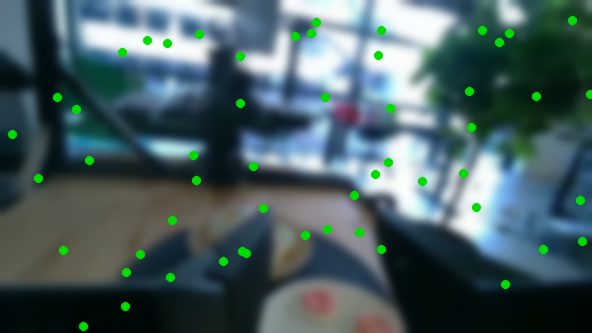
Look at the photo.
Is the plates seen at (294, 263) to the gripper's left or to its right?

left

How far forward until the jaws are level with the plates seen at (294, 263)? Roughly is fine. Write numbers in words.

twenty-nine centimetres

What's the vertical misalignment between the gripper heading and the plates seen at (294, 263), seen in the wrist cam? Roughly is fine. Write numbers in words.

twenty-five centimetres down

